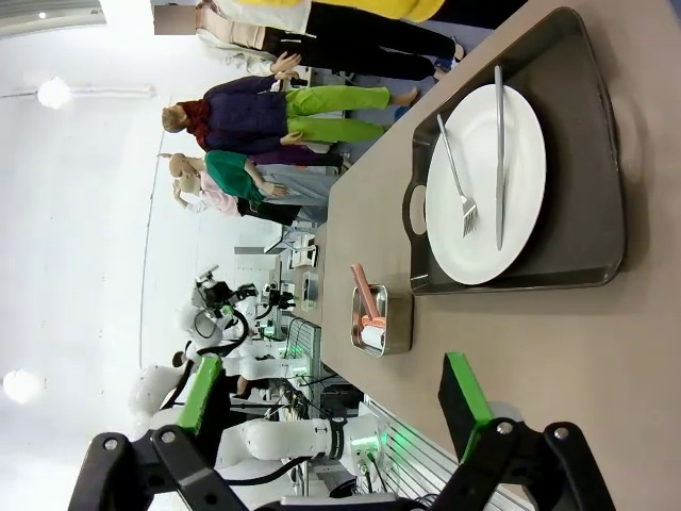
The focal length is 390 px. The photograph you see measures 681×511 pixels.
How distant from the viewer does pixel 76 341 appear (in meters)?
3.639

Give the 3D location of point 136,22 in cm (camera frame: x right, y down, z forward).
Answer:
(-225.5, -263.4, 322.5)

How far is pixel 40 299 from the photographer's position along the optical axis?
3499 mm

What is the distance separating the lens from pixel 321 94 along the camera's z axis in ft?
7.676

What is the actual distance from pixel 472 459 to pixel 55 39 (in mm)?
5225

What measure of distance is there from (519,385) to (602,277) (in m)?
0.166

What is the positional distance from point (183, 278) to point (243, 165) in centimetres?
231.4

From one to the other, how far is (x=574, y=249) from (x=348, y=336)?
0.718 metres

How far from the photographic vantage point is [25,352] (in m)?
3.366

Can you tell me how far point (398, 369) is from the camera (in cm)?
69.4

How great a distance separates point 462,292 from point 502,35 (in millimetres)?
369

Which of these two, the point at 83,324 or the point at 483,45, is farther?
the point at 83,324

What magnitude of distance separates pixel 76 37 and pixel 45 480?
5.251 metres

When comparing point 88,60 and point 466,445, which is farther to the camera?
point 88,60

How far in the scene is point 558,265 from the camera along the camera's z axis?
353 mm

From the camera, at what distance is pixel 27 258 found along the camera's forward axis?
3.450 meters

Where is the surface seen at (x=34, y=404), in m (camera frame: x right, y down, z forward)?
(-3.707, 1.709, 3.352)

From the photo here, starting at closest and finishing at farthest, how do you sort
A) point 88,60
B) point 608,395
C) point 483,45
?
point 608,395 < point 483,45 < point 88,60

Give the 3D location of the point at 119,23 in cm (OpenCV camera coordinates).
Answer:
(-244.5, -262.5, 315.3)

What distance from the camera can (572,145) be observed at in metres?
0.332

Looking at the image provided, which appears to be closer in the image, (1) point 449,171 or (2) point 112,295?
(1) point 449,171

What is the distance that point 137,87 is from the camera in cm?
396.2

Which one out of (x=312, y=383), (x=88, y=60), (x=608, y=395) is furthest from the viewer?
(x=88, y=60)
